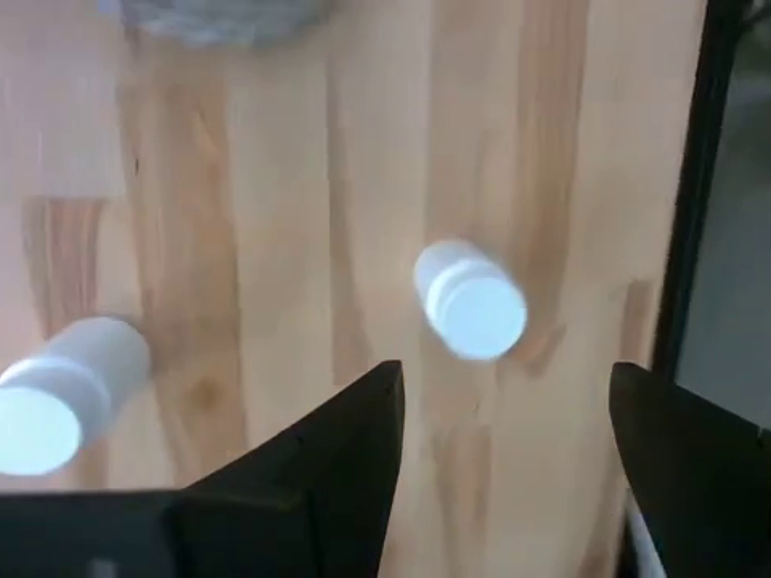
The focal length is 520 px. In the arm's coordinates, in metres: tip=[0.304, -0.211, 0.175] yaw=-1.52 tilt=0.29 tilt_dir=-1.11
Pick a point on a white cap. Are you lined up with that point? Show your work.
White cap: pixel (474, 302)
Where the gripper would land: (392, 255)
Error right in the picture ≈ 0.022 m
Error up in the picture ≈ -0.008 m
Picture right, in the arm's axes = (cos(yaw), sin(yaw)) = (cos(-1.52), sin(-1.52)) = (0.051, -0.999)
Picture up, in the arm's axes = (-sin(yaw), cos(yaw)) = (0.999, 0.051)
Move = error right * picture right + error up * picture up = 0.022 * (0.051, -0.999) + (-0.008) * (0.999, 0.051) = (-0.007, -0.022) m
Goal = tip + move = (0.304, -0.211) + (-0.007, -0.022) = (0.297, -0.233) m
Distance to move = sqrt((-0.007)^2 + (-0.022)^2) = 0.023 m
Lined up (within 0.02 m)? 0.023 >= 0.02, so no
